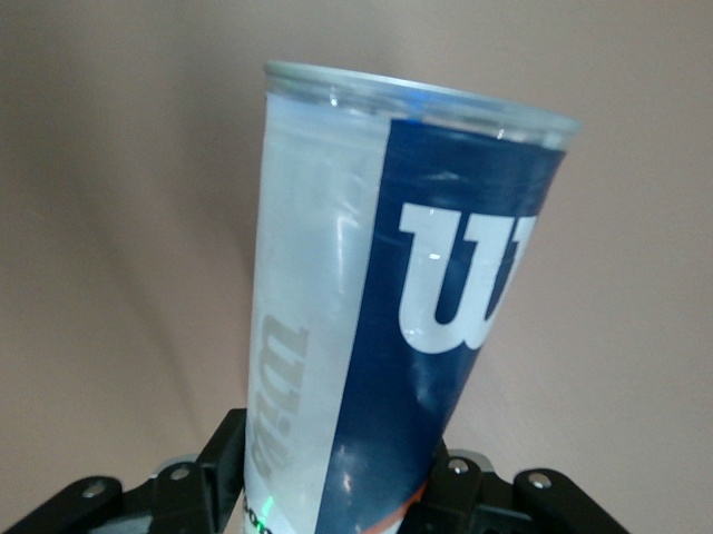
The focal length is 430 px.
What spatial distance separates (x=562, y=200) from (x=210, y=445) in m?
0.222

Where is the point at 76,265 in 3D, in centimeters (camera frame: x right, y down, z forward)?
(-18.3, -0.2, 27.6)

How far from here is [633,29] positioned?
0.236 meters

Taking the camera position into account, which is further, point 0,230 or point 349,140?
point 0,230

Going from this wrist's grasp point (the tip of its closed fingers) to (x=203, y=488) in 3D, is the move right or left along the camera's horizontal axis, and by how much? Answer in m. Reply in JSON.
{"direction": "left", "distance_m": 0.028}

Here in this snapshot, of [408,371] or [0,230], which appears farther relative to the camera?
[0,230]

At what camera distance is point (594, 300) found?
0.252 meters

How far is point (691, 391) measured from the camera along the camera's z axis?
0.825 ft

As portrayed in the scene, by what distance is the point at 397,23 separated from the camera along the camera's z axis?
0.805 ft

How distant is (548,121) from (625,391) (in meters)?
0.166

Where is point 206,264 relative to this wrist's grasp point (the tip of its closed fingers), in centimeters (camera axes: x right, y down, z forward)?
(-8.4, -6.3, 10.5)

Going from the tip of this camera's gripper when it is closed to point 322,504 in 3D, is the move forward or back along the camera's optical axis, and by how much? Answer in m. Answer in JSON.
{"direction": "back", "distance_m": 0.055}

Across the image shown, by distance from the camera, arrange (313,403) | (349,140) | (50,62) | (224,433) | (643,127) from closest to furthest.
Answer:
(349,140), (313,403), (224,433), (643,127), (50,62)

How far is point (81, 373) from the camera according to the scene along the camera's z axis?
281mm

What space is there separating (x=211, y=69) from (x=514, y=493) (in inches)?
10.40

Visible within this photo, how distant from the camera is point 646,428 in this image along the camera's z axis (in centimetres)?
25.5

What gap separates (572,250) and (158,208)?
252mm

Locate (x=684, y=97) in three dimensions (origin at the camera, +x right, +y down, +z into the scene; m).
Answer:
(0.181, -0.095, 0.237)

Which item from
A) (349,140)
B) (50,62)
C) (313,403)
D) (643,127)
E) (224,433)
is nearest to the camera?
(349,140)

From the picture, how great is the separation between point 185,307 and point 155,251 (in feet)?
0.131

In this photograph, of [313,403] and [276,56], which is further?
[276,56]

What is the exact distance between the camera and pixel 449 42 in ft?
0.800

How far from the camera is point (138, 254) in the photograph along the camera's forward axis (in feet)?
0.893

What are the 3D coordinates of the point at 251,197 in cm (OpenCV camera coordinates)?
(-6.6, -4.4, 26.2)

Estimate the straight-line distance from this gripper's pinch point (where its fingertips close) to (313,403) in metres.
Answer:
0.070

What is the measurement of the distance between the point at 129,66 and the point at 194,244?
0.115 m

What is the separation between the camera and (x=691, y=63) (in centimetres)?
23.6
